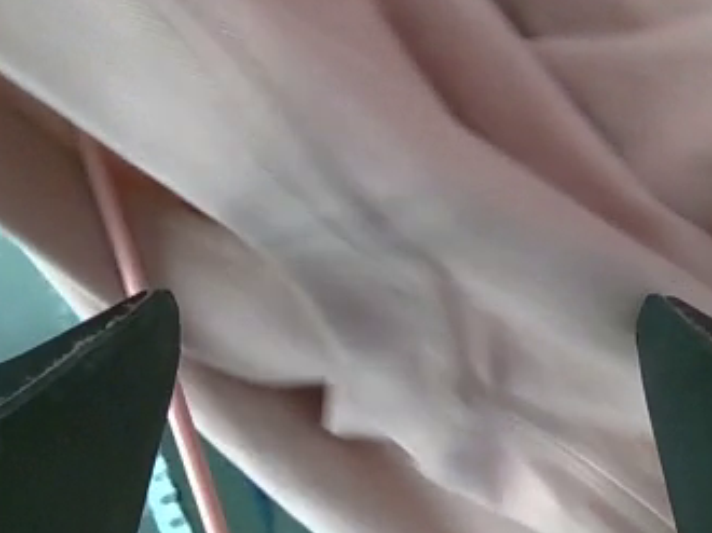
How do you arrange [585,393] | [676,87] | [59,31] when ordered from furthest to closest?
[676,87]
[585,393]
[59,31]

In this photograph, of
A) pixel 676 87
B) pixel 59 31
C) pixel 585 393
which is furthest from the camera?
pixel 676 87

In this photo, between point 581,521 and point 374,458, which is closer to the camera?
point 581,521

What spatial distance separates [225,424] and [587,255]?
88 mm

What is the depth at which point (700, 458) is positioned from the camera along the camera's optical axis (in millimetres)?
116

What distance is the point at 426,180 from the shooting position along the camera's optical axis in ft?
0.47

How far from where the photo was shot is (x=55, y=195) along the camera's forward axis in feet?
0.55

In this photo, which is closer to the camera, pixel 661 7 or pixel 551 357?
pixel 551 357

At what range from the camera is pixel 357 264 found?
15.6 cm

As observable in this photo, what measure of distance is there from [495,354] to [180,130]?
7.2cm

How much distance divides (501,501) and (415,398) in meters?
0.03

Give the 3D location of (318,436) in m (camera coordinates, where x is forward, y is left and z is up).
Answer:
(0.197, 0.008, -0.039)

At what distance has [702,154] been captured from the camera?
0.580 feet

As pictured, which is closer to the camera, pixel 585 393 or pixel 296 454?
pixel 585 393

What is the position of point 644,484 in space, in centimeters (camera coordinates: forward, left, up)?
(17.1, -5.9, -4.4)

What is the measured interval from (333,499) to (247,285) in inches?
2.29

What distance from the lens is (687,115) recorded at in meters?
0.18

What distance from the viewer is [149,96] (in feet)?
0.47

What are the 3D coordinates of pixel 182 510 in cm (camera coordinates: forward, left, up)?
(39.0, 7.6, -10.8)

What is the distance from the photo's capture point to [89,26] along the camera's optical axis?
139 mm

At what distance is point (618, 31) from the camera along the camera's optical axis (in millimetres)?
204

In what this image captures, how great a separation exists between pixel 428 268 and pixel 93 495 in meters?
0.07

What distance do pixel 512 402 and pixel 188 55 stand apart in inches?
3.57
